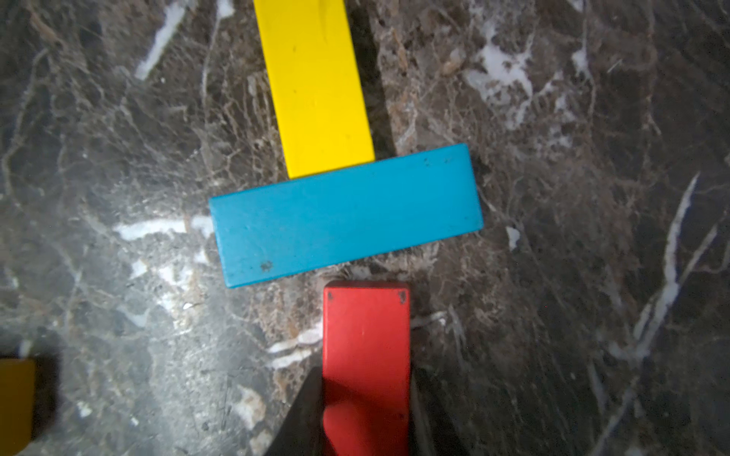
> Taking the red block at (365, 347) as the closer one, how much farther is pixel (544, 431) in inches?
approx. 0.8in
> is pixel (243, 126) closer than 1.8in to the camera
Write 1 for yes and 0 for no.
0
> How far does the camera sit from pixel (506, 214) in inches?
approx. 4.1in
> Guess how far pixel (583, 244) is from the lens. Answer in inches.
approx. 4.2in
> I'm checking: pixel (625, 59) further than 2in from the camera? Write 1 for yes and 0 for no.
1
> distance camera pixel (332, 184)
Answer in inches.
approx. 3.4in
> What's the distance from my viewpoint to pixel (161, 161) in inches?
approx. 3.8in
